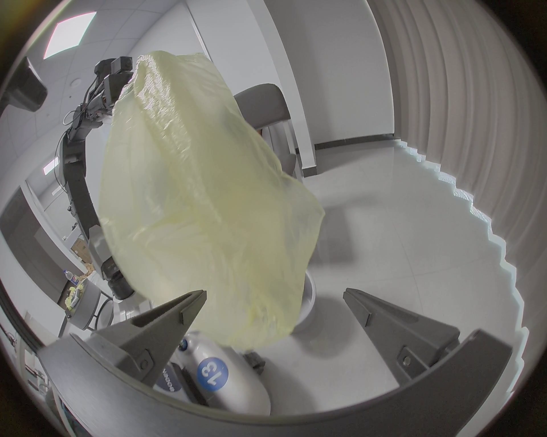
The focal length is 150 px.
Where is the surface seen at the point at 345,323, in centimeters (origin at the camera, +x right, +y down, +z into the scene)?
(27.8, 40.1, 45.9)

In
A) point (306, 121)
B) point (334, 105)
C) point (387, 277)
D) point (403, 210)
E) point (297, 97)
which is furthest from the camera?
point (334, 105)

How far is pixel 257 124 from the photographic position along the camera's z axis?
645 millimetres

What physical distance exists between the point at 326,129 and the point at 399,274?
5.867 feet

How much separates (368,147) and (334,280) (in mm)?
1686

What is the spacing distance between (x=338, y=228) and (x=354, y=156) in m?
1.09

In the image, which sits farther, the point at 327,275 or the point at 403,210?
the point at 403,210

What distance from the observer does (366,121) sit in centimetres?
142.9

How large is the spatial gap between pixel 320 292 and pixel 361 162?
1299 mm

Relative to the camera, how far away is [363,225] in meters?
0.77

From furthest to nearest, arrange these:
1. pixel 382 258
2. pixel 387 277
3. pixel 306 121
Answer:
pixel 306 121
pixel 382 258
pixel 387 277

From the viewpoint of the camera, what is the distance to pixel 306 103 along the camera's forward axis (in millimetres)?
1460

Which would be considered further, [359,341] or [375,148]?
[375,148]

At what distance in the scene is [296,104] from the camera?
3.198 ft

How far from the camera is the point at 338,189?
1087 millimetres

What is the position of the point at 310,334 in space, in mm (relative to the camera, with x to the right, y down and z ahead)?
(143, 450, 474)

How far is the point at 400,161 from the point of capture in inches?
43.25

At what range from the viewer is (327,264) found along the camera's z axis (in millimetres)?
678

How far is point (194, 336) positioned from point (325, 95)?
2.24 metres

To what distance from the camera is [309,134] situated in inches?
43.84

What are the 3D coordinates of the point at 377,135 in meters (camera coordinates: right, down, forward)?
(1.351, -1.083, 1.509)

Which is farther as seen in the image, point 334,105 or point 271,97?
point 334,105

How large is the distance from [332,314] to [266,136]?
1.29 m
